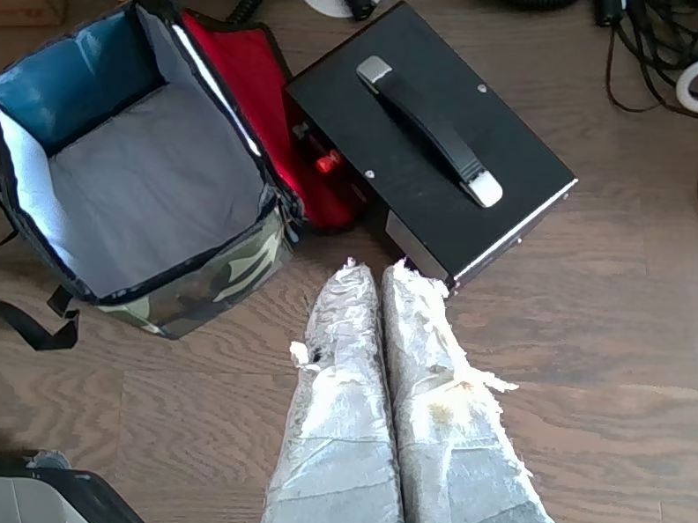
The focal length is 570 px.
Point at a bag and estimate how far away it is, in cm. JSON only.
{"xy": [155, 190], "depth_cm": 71.3}
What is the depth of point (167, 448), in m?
0.655
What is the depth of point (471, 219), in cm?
54.5
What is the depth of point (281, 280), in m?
0.689
